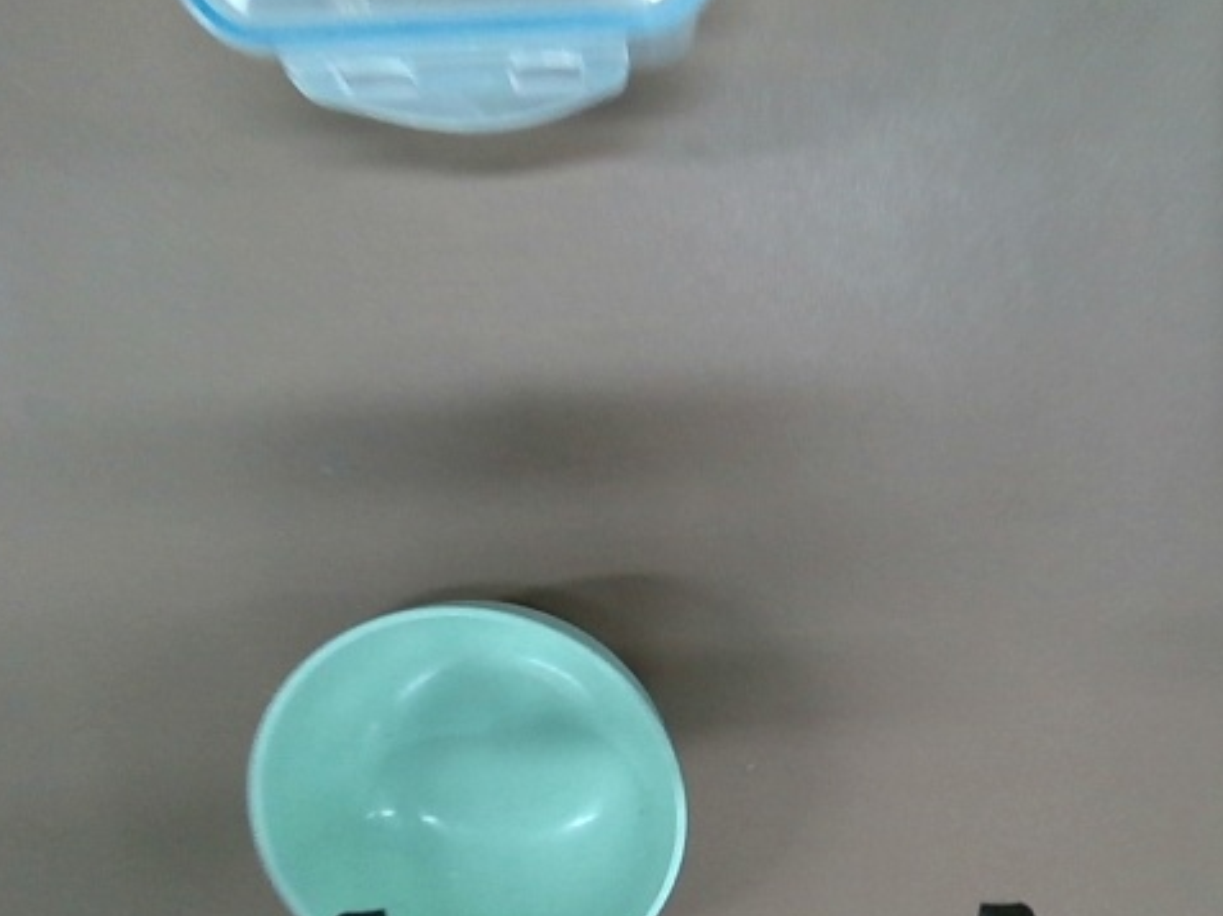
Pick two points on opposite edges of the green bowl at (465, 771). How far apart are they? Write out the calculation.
Actual size ≈ 13.2 cm
Opposite edges: (249, 801), (683, 801)
Apparent size = 683 - 249 = 434 px
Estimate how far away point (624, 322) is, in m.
0.317
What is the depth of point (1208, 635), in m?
0.343
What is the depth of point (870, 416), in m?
0.325
